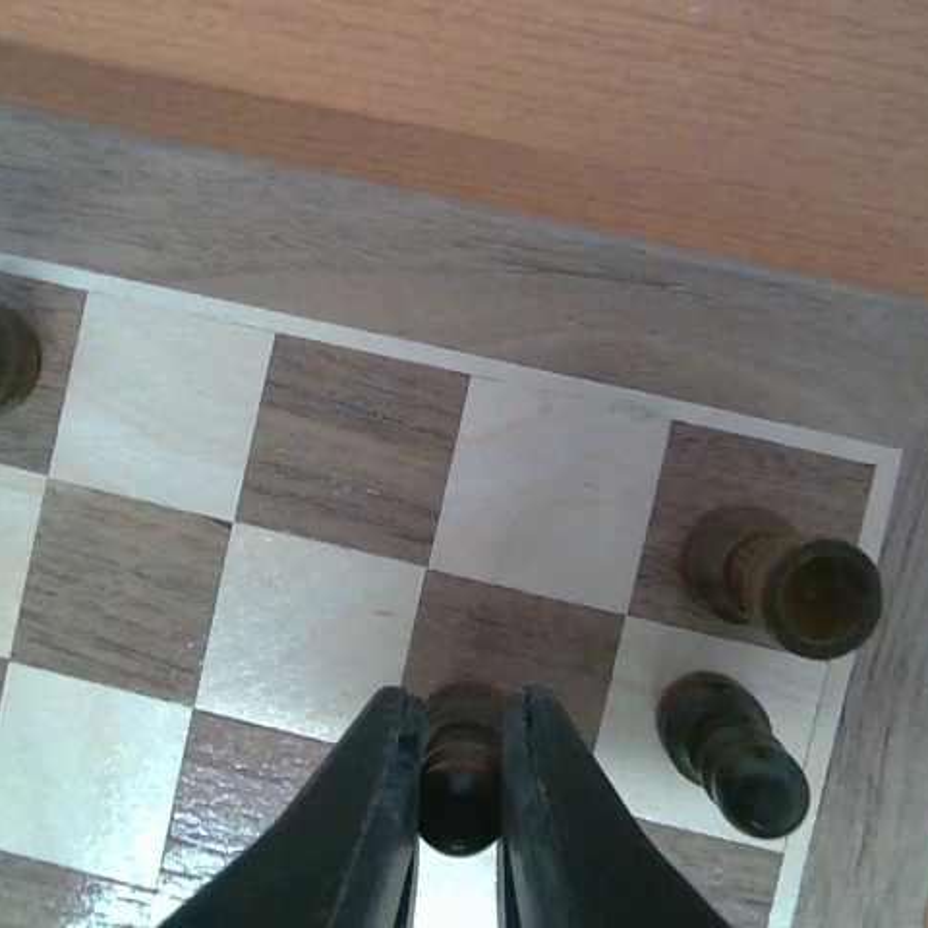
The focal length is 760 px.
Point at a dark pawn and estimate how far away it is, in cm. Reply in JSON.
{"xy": [716, 733], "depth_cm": 9.8}
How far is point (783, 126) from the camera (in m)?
0.135
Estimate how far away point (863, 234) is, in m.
0.134
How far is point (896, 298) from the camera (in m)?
0.111
